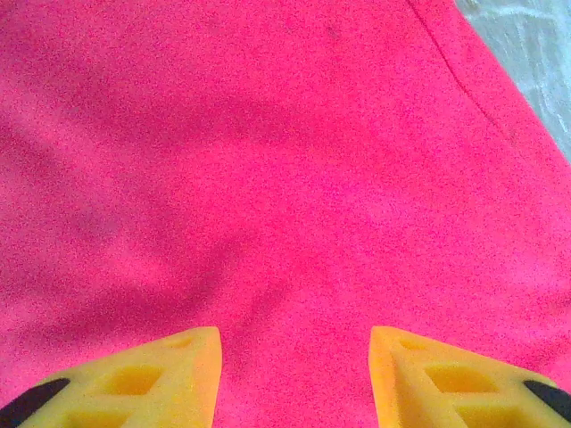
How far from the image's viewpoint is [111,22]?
0.345ft

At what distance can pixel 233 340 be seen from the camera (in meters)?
0.137

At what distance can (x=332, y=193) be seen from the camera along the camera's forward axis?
14.8cm

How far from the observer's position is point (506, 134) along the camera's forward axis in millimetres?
192

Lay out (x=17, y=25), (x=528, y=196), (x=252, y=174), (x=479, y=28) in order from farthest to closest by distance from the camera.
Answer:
(x=528, y=196), (x=479, y=28), (x=252, y=174), (x=17, y=25)

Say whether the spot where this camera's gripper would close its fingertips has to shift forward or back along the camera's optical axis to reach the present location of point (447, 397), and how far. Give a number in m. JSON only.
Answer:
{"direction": "back", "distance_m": 0.035}

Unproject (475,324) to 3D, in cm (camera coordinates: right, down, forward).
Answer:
(10.9, 6.4, 20.4)

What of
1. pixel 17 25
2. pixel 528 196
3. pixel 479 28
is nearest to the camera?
pixel 17 25

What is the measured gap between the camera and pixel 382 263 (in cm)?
16.6

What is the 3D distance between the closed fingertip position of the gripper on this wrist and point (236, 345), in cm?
5.4

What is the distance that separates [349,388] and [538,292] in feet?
0.500

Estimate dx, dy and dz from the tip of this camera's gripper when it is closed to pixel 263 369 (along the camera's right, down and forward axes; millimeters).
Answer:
(-12, 30, 52)

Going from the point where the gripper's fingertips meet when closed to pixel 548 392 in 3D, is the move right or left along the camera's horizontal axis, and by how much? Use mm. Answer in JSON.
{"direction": "right", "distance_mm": 42}

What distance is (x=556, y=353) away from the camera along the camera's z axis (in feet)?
0.821

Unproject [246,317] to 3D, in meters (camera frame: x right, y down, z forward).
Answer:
(-0.017, 0.041, 0.139)

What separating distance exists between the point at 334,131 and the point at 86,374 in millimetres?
117

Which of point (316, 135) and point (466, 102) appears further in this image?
point (466, 102)

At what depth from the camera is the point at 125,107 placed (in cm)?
11.0

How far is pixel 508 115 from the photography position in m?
0.191

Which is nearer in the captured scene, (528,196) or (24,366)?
(24,366)

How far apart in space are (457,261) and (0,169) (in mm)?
199

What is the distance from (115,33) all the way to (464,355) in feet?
0.419

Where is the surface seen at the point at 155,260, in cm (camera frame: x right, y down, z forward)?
(-4.6, 1.6, 12.1)

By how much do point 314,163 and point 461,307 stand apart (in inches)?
4.95

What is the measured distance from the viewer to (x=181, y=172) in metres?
0.120

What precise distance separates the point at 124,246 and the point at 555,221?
25.3cm

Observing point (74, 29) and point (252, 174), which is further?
point (252, 174)
